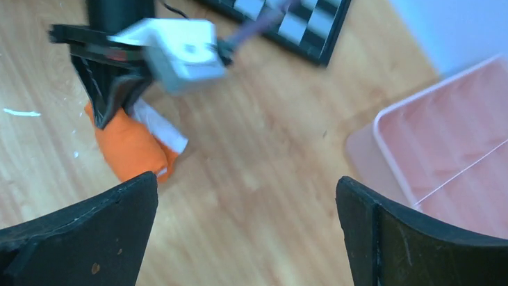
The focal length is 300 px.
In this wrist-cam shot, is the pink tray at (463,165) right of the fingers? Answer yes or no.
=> Yes.
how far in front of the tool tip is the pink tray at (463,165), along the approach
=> 181 mm.
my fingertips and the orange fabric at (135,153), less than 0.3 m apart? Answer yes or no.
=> Yes.
